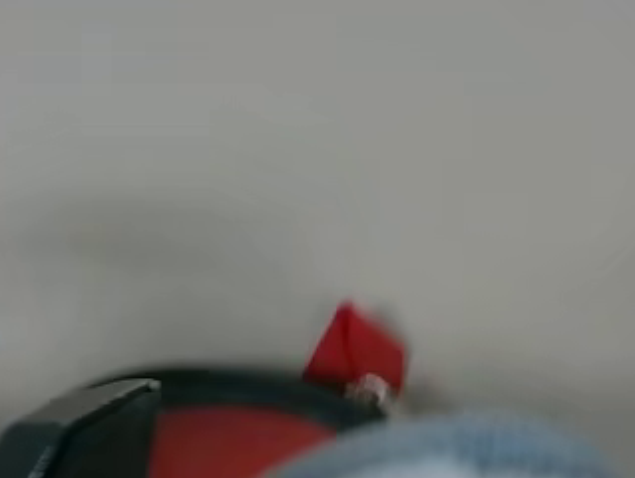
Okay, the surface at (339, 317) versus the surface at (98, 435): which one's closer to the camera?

the surface at (98, 435)

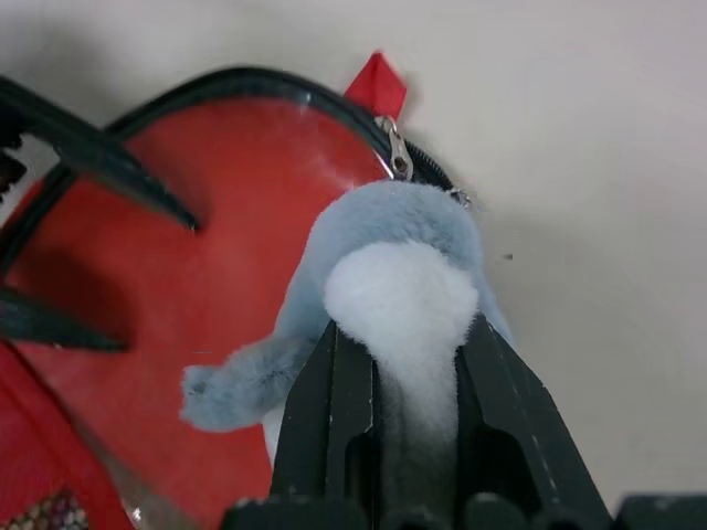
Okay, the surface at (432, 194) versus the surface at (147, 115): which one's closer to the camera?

the surface at (432, 194)

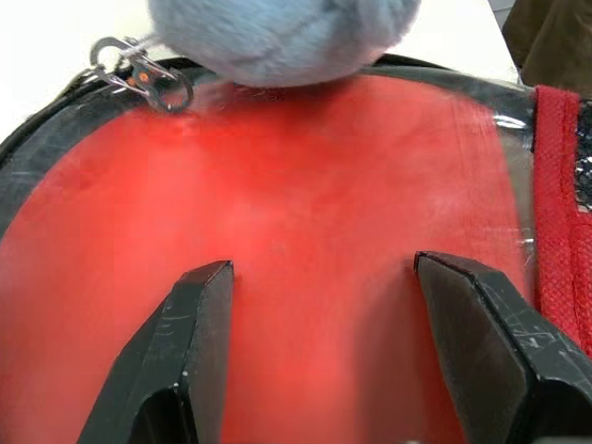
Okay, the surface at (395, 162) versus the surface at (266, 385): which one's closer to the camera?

the surface at (266, 385)

